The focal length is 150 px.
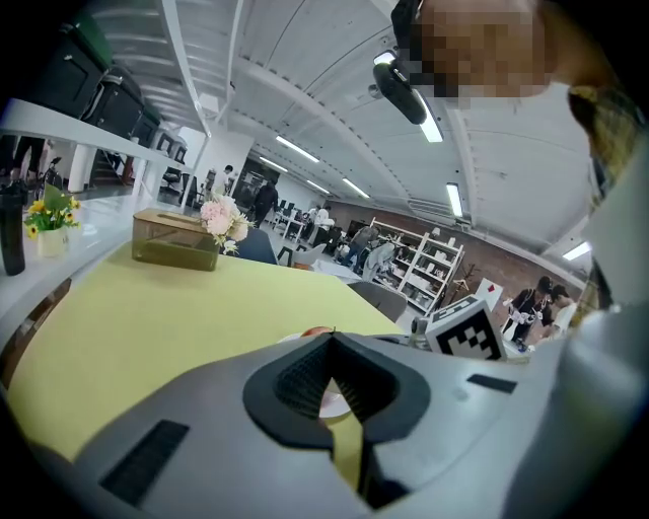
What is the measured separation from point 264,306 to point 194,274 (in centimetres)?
18.3

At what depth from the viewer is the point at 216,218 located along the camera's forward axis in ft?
0.867

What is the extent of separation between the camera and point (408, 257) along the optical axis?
13.632 feet

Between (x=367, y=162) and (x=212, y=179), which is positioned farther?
(x=212, y=179)

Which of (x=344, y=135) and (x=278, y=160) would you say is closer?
(x=344, y=135)

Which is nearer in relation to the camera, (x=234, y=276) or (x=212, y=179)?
(x=234, y=276)

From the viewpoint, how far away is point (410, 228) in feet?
14.131

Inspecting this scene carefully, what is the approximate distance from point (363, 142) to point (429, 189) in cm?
194.0

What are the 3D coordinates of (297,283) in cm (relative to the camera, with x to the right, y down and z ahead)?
(-9.8, 8.4, 50.9)

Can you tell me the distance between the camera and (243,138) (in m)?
3.803

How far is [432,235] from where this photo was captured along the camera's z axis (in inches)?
147.35

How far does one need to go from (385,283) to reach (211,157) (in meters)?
6.702

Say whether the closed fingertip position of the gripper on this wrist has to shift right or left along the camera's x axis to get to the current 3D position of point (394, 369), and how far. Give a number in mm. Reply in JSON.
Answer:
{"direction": "right", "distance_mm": 26}

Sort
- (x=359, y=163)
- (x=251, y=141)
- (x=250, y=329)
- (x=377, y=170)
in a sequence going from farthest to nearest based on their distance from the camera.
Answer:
(x=251, y=141) → (x=359, y=163) → (x=377, y=170) → (x=250, y=329)

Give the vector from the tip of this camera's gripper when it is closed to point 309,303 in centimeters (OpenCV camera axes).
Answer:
(-5.5, 7.2, 30.7)

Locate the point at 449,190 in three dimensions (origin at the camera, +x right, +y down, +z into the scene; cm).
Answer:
(215.7, -120.5, 213.8)

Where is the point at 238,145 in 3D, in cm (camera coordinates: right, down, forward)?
(-279.0, -360.4, 383.5)

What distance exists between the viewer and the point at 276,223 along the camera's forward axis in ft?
16.743

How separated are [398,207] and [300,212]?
3.121 metres

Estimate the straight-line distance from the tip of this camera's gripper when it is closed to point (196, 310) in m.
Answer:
0.256

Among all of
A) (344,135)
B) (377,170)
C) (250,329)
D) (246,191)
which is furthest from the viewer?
(246,191)

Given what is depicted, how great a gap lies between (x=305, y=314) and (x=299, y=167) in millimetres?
5639

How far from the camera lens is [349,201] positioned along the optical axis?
5.339 metres

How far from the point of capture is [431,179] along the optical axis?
9.044 feet

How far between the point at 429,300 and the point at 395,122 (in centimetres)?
386.0

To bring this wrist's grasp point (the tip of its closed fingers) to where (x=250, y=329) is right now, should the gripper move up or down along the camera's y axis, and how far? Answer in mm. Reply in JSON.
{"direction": "down", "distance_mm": 72}

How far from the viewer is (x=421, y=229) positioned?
411.1 centimetres
